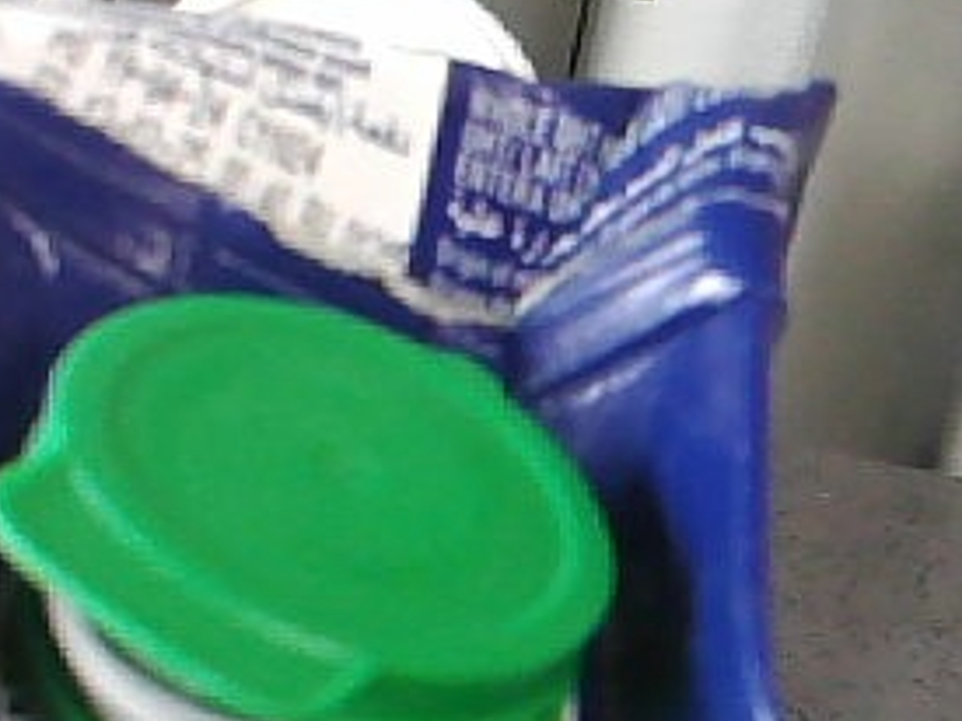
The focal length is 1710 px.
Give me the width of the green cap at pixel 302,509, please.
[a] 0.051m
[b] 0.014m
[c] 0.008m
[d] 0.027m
[d] 0.027m
